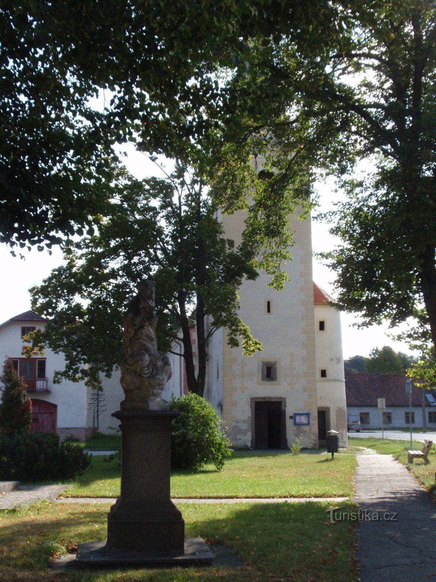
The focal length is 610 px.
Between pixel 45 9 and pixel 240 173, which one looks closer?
pixel 45 9

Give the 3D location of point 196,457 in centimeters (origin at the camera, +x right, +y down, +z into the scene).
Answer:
(-67, 520, 1911)

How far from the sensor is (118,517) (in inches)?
279

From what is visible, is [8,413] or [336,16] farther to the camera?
[8,413]

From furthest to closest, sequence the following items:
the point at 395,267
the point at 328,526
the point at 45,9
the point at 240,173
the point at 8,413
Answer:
the point at 8,413 → the point at 240,173 → the point at 395,267 → the point at 328,526 → the point at 45,9

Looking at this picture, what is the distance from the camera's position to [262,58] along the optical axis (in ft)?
40.9

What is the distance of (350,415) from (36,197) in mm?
65036

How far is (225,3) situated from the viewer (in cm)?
757

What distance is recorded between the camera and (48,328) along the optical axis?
25594 mm

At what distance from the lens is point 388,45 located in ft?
46.0

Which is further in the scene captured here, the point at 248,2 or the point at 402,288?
the point at 402,288

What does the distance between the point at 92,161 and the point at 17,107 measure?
152 centimetres

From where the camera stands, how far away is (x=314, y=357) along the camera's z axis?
34.1m

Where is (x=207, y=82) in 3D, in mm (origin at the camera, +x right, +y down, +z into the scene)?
(-169, -3408, 9961)

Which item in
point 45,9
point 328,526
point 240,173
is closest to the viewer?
point 45,9

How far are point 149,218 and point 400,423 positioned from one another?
2099 inches

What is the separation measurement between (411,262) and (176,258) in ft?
48.1

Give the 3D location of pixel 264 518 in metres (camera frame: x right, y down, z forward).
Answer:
(0.74, 3.64, 9.77)

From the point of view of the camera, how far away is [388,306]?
52.7 ft

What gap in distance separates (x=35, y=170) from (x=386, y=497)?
9037mm

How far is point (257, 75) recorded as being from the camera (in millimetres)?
13109

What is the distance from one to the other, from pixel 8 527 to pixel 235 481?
8.06 metres

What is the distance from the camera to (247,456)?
27.3 m
